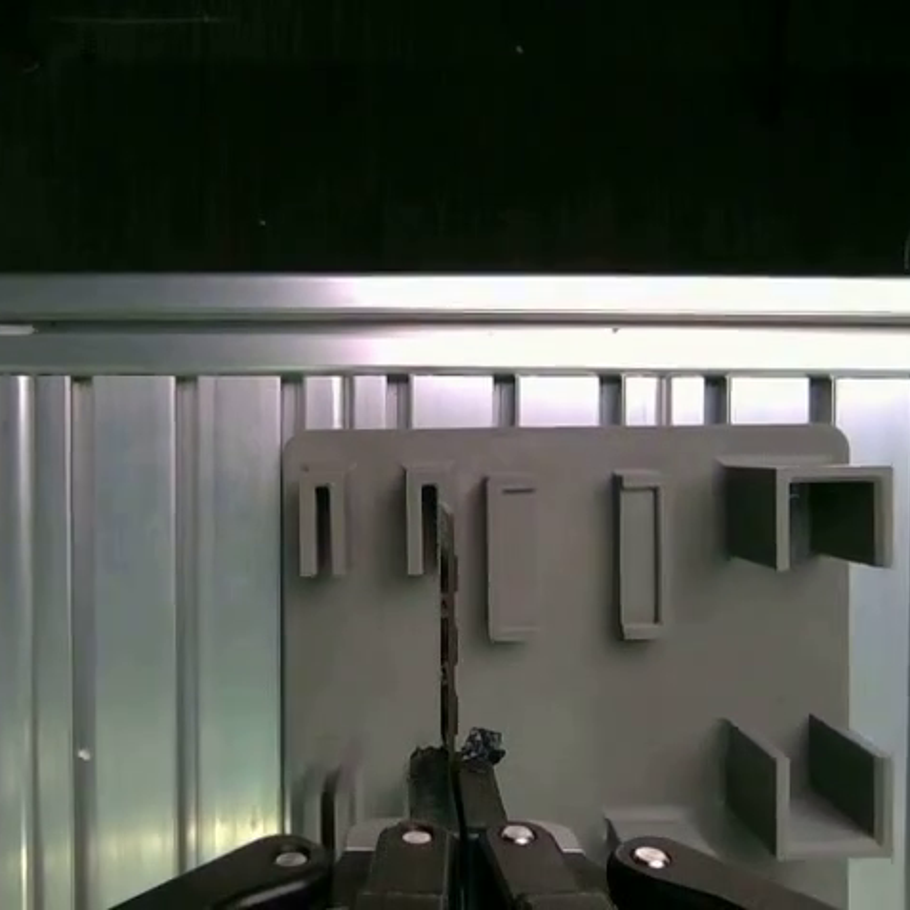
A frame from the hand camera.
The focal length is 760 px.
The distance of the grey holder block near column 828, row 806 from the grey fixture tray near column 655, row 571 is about 0.101 m.
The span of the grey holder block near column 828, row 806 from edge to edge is 0.053 m.
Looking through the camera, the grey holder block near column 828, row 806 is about 0.261 m away.
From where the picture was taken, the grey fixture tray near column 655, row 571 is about 0.267 m away.
